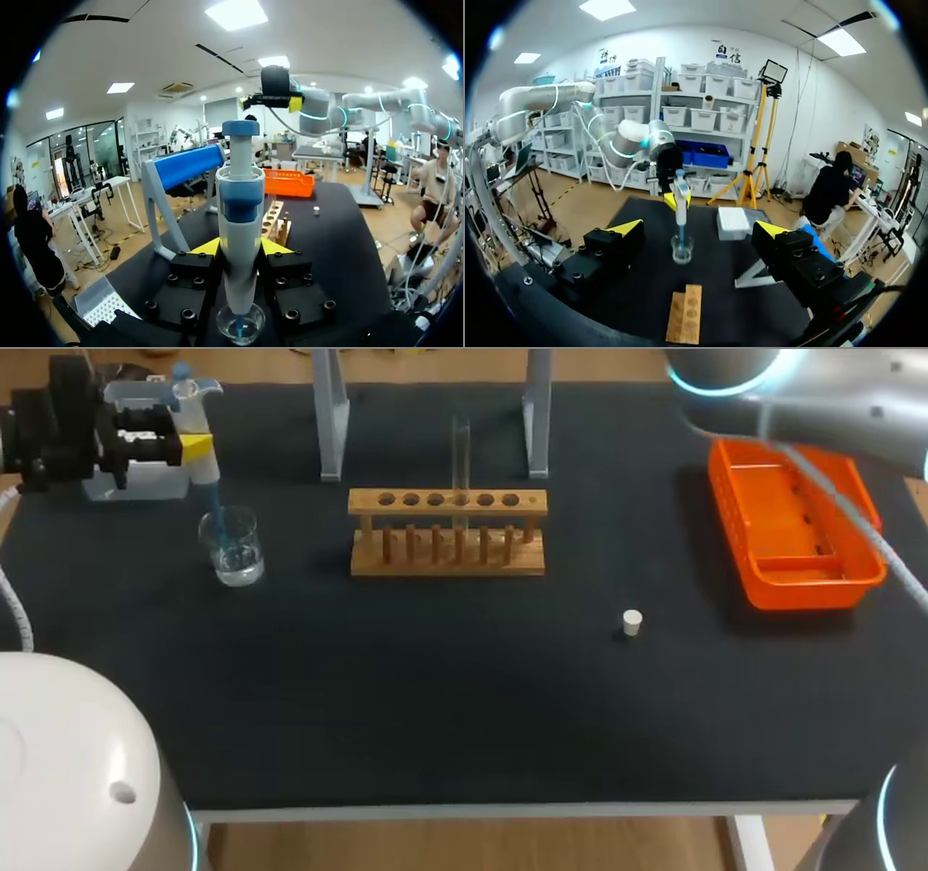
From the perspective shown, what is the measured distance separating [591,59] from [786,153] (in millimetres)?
3889

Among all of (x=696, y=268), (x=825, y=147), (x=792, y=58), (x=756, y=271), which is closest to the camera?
(x=756, y=271)

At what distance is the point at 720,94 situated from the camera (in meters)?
1.563

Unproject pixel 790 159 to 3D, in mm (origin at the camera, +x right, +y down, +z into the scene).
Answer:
(1576, -154, 2302)

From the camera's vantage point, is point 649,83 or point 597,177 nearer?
point 649,83

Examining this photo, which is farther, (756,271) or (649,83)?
(649,83)

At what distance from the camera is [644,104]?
2.004m

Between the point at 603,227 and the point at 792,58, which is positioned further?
the point at 792,58

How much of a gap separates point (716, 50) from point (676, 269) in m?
2.457

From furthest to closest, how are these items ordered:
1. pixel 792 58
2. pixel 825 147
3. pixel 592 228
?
pixel 825 147 > pixel 792 58 > pixel 592 228

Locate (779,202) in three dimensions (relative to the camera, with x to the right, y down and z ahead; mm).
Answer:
(1293, 536, 2201)

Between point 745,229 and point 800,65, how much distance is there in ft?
8.806

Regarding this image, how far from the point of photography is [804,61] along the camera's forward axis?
160.8cm

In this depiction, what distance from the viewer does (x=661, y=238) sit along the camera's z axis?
49.8cm

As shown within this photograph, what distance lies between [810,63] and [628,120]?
2832mm

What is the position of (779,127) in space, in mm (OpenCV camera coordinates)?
(1251, -651, 2107)

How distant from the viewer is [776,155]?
2279mm

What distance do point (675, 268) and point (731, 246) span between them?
0.695 ft

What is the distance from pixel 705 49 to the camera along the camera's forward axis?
172.4cm

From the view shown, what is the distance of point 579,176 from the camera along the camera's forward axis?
78.51 inches

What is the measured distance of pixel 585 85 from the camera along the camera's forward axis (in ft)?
1.500

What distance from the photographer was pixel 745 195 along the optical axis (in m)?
2.220

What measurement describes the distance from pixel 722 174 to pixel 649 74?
1.781 m
